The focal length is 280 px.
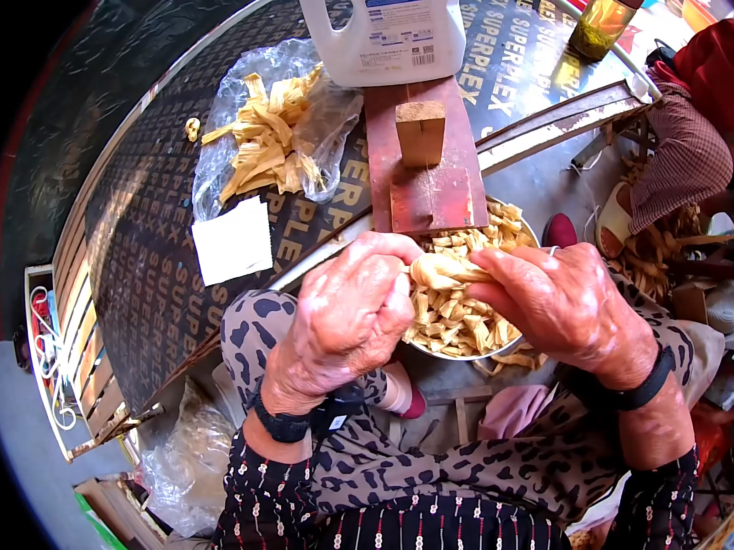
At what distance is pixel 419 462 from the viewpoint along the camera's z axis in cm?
29.1

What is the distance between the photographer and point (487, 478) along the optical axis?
0.816 feet

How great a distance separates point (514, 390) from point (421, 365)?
23.4cm

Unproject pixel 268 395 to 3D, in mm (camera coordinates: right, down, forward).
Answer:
(-79, 91, 196)

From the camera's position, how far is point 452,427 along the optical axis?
647 mm

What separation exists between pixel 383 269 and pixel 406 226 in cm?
13.4

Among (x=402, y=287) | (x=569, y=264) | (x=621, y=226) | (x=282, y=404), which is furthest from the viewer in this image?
(x=621, y=226)

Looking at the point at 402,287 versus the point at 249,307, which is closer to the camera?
the point at 402,287

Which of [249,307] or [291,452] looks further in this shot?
[249,307]

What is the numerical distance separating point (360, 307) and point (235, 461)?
9.59 inches

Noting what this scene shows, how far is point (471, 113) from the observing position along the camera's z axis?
0.285 meters

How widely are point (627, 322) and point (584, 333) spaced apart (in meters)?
0.064

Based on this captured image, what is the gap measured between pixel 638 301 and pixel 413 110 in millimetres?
353

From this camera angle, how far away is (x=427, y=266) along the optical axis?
16.2 centimetres

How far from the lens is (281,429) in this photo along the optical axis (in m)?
0.196

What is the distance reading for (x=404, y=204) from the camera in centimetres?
27.5

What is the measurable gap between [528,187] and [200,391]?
1.213 m

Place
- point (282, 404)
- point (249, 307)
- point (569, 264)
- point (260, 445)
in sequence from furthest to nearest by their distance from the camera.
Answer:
point (249, 307) → point (260, 445) → point (282, 404) → point (569, 264)

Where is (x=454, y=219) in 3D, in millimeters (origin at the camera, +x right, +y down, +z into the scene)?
(84, -56, 264)

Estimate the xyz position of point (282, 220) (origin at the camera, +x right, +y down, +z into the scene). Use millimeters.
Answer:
(-104, -66, 330)

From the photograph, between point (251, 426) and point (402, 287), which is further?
point (251, 426)

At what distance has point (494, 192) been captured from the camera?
647mm

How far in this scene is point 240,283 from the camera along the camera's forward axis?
0.343 meters
